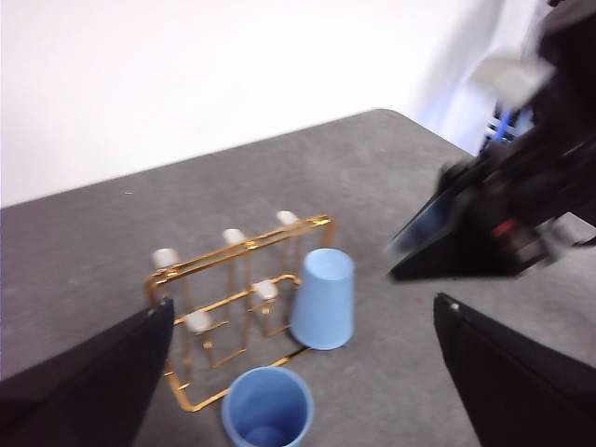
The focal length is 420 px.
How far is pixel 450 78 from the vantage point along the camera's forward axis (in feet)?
4.278

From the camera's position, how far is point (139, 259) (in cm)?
66.5

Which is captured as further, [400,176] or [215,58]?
[400,176]

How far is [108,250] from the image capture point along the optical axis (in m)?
0.673

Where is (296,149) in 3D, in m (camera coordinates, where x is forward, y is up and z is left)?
(0.961, 0.171, 0.019)

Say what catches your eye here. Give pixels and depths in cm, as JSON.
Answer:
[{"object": "rack", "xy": [232, 279], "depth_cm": 65.0}]

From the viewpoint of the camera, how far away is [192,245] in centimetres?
70.0

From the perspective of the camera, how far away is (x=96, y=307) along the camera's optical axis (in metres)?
0.590

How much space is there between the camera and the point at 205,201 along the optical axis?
2.579ft

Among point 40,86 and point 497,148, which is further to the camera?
point 40,86

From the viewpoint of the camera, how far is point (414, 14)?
1046 mm

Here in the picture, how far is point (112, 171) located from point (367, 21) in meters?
0.642

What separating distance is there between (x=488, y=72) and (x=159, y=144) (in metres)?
0.702

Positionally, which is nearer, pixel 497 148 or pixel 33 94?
pixel 497 148

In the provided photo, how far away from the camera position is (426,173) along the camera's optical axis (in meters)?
0.940

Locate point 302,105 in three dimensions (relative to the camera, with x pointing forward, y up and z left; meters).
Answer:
(0.994, 0.279, 0.007)

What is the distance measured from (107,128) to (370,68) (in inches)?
25.08

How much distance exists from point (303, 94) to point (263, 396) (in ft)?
2.354
